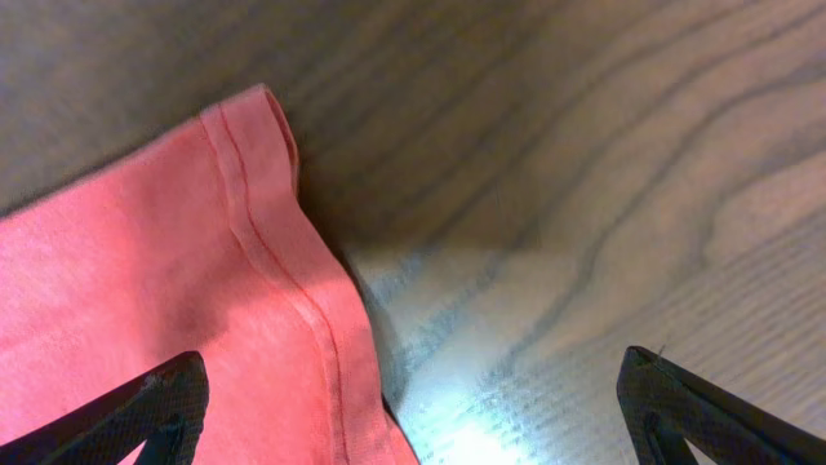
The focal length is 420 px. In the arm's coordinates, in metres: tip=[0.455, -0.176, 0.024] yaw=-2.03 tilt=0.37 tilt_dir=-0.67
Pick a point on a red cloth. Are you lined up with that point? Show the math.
Red cloth: pixel (164, 262)
Where the gripper would land: (400, 339)
Gap right in the image ~ -0.067 m
Gap up in the image ~ 0.024 m
Image right, in the arm's axes = (cos(yaw), sin(yaw)) = (cos(-2.03), sin(-2.03)) = (-0.443, -0.896)
Image up, in the arm's axes = (-sin(yaw), cos(yaw)) = (0.896, -0.443)
Move = gap right * image right + gap up * image up = -0.067 * (-0.443, -0.896) + 0.024 * (0.896, -0.443) = (0.051, 0.049) m
Target = tip + move = (0.455, -0.176) + (0.051, 0.049) = (0.506, -0.127) m
Distance to move = sqrt(0.051**2 + 0.049**2) = 0.071 m
Lined up (within 0.02 m)? 0.071 >= 0.02, so no
